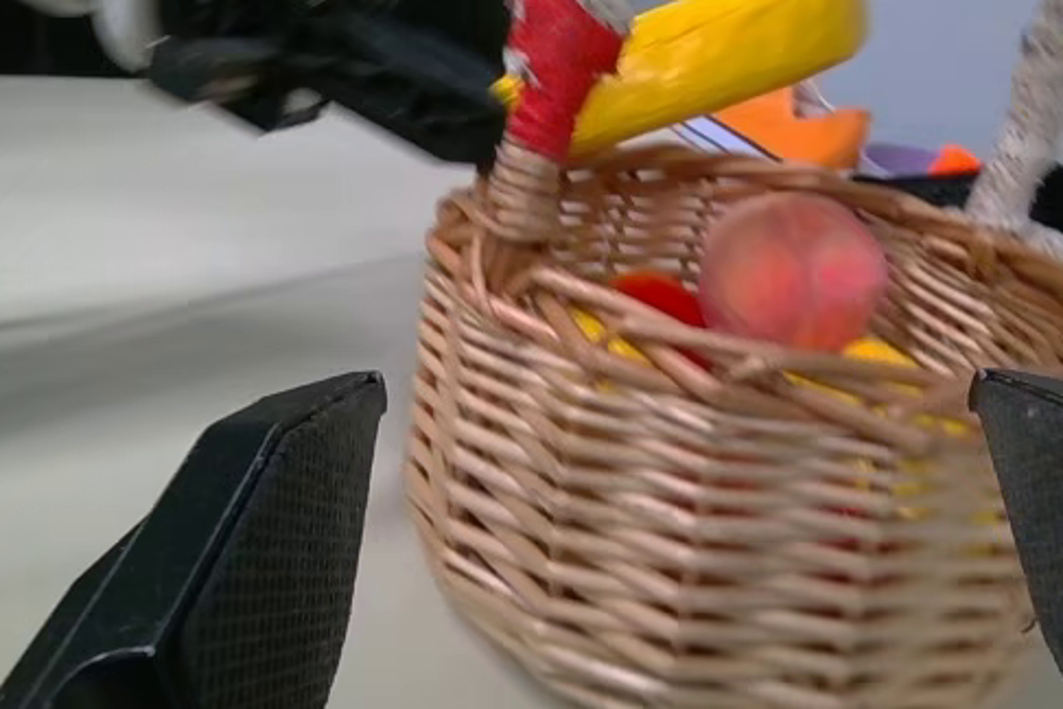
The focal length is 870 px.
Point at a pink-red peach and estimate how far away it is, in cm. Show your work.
Position in the image: (790, 274)
Edges: (702, 249), (884, 289)
Size in pixels = sqrt((884 - 702)^2 + (289 - 249)^2) = 186 px
Physical size ≈ 6.0 cm
Distance = focal length * physical size / size in pixels = 870 * 6.0 / 186 = 28.1 cm
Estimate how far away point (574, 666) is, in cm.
18.8
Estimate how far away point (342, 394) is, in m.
0.091
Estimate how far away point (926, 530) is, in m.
0.160
